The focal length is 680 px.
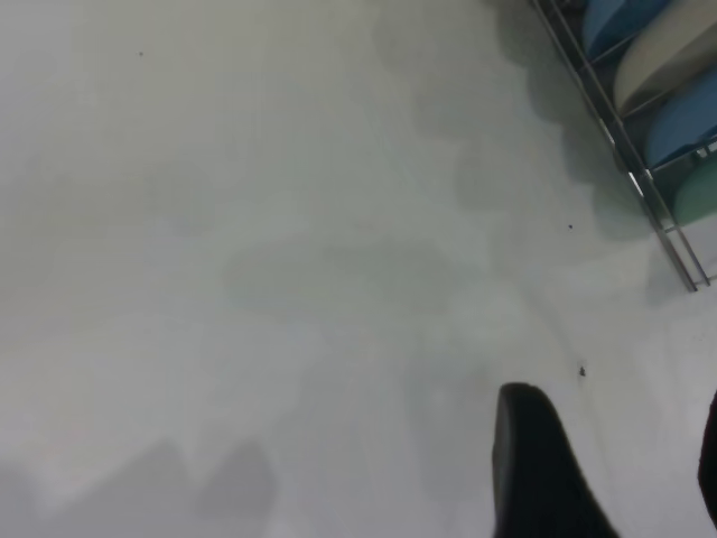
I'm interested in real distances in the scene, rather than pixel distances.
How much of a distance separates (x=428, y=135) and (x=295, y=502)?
17.7cm

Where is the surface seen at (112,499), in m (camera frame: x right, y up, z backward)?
(-0.075, -0.065, -0.204)

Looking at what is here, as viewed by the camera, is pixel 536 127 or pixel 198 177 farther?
pixel 536 127

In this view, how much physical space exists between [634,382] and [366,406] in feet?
0.543

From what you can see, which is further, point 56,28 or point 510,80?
point 510,80

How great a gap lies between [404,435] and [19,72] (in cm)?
18.6

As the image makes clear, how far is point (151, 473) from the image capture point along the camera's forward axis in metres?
0.212

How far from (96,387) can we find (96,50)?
11.8 cm

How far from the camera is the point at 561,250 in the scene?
35.1 cm

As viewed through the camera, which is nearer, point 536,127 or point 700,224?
point 536,127

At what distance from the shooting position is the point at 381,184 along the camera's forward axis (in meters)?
0.298

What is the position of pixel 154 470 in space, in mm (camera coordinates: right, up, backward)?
(-65, -59, -212)

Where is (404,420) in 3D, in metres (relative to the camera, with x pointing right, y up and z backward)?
(0.015, -0.056, -0.269)

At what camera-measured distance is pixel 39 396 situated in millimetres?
201

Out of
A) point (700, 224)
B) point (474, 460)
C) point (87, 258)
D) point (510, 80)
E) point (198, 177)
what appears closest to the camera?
point (87, 258)

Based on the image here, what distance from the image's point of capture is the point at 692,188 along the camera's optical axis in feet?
1.169

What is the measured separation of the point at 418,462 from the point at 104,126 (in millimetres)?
168

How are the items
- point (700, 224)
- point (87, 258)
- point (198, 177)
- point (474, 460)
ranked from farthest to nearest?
point (700, 224) > point (474, 460) > point (198, 177) > point (87, 258)

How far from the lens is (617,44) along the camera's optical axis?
35.7 centimetres

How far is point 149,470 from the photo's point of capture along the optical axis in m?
0.212

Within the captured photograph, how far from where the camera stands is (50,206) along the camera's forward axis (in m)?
0.218

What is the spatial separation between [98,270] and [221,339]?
0.149 feet

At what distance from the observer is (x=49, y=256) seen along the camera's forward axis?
21.4 centimetres
